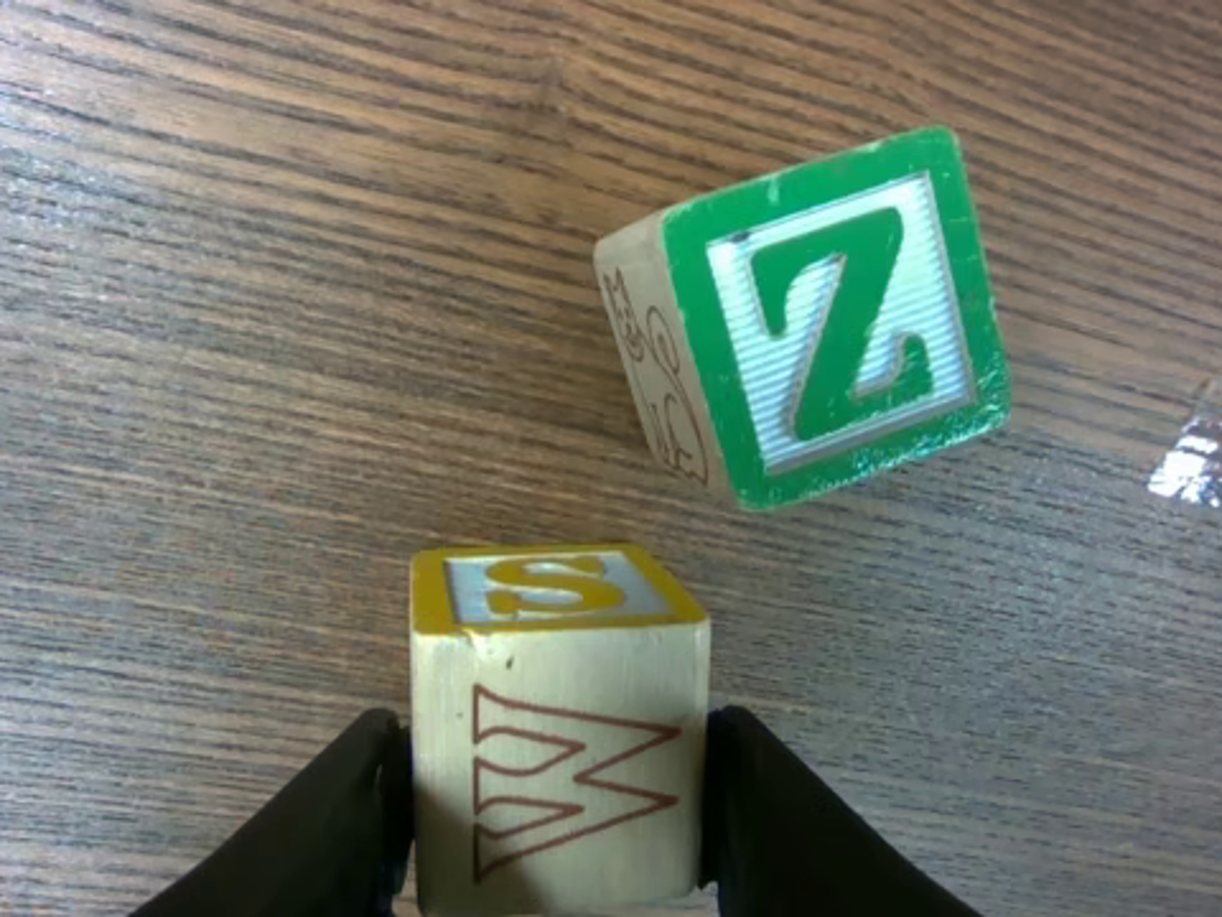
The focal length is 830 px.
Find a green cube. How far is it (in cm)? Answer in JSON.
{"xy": [798, 291], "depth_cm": 7.6}
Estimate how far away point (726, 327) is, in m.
0.08
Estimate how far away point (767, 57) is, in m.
0.10
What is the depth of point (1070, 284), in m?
0.11
